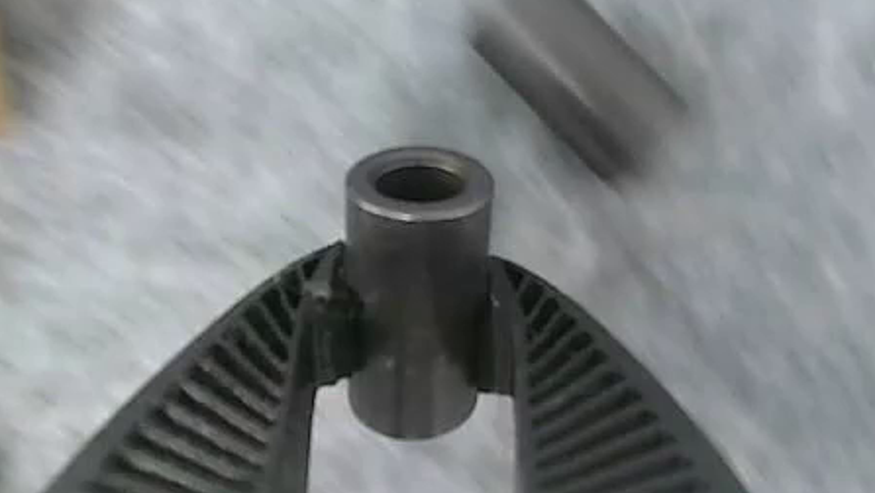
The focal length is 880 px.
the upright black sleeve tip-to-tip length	4.0 centimeters
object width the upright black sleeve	1.8 centimeters
